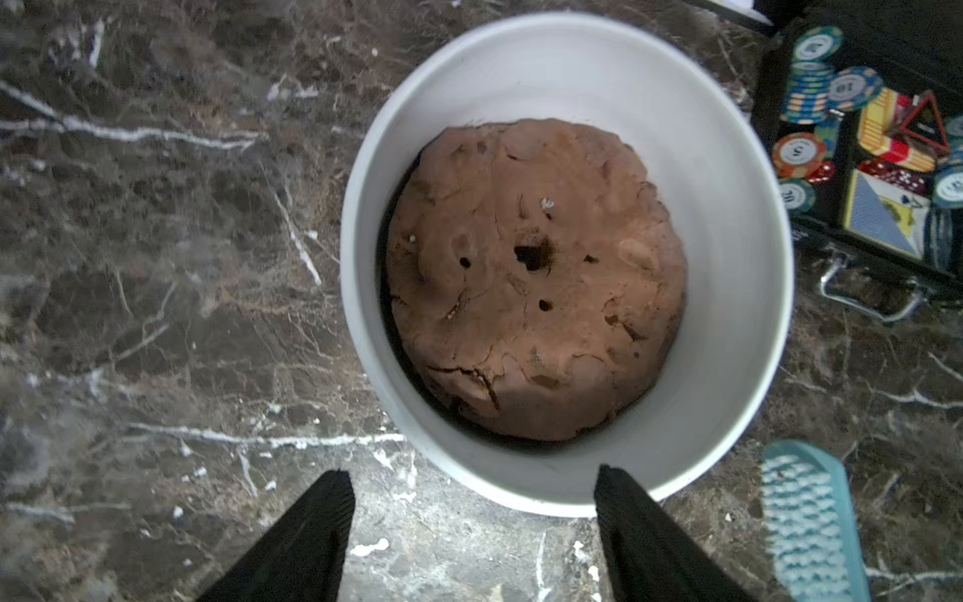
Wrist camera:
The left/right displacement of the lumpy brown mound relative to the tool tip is 0.034 metres to the right.
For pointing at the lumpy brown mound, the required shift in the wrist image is up.
